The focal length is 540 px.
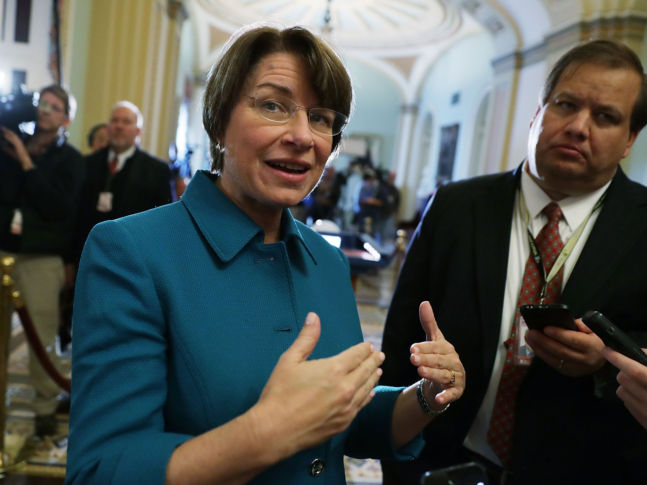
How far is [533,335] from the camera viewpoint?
161 centimetres

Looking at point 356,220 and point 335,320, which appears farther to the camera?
point 356,220

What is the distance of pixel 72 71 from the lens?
5349mm

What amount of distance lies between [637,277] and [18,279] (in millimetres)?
3411

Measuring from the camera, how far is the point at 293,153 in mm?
1243

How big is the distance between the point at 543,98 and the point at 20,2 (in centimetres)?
365

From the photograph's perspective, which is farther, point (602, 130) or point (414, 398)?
point (602, 130)

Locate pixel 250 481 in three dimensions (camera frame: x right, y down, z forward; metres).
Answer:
(-0.15, 0.50, 1.11)

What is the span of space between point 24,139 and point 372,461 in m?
3.10

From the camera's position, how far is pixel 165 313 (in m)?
1.06

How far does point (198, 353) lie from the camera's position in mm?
1052

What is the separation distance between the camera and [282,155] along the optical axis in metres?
1.23

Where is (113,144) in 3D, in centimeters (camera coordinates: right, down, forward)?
(-157, -73, 398)

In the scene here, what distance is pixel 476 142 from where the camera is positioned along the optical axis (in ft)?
46.7

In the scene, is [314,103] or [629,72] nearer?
[314,103]

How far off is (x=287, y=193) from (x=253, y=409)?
1.73 ft

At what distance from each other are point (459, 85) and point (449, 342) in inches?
590

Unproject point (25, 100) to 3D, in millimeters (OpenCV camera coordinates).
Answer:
(-1735, -830, 3102)

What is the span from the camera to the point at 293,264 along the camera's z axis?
4.42 feet

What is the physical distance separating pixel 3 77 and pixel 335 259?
3261 mm

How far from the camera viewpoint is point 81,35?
5.52m

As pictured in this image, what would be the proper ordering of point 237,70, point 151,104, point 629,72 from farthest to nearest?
point 151,104 > point 629,72 > point 237,70

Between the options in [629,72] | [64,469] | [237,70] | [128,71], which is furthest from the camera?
[128,71]
